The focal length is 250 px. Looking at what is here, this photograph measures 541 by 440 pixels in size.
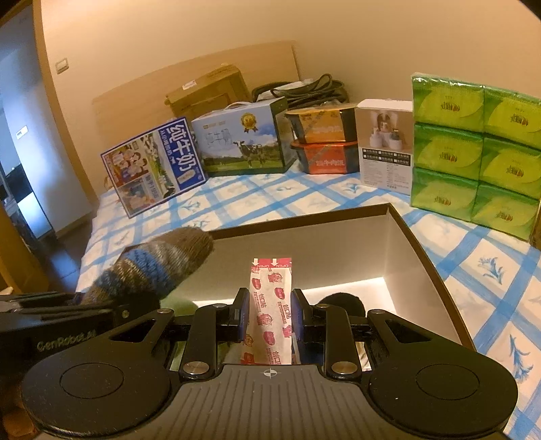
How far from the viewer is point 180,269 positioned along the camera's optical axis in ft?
0.581

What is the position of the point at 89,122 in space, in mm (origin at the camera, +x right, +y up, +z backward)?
(-1079, 663, -1106)

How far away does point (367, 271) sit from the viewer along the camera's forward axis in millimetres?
313

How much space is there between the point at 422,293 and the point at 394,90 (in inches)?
44.05

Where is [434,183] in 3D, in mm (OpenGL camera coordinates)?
(296, 90, -381)

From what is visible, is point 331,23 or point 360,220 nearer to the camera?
point 360,220

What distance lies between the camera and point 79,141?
1.132 meters

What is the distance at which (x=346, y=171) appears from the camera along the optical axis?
1.967 feet

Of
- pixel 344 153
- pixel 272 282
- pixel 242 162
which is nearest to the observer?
pixel 272 282

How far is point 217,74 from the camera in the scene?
3.776 feet

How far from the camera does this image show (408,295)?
231mm

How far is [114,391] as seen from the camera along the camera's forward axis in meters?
0.045

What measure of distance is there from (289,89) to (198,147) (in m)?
0.712

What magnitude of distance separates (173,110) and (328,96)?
0.826 metres

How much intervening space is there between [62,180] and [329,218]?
9.428 feet

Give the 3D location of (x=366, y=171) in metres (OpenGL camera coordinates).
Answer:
(0.211, 0.137, -0.520)

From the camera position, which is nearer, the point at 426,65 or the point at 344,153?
the point at 344,153

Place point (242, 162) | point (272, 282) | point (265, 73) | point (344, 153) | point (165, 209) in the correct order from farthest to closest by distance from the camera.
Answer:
point (265, 73)
point (242, 162)
point (165, 209)
point (344, 153)
point (272, 282)

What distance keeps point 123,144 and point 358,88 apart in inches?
45.19

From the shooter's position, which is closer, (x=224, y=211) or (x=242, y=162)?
(x=224, y=211)

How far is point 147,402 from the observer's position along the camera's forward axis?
4.4 centimetres

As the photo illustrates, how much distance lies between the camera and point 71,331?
0.082 m

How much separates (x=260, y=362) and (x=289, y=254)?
17.6 cm
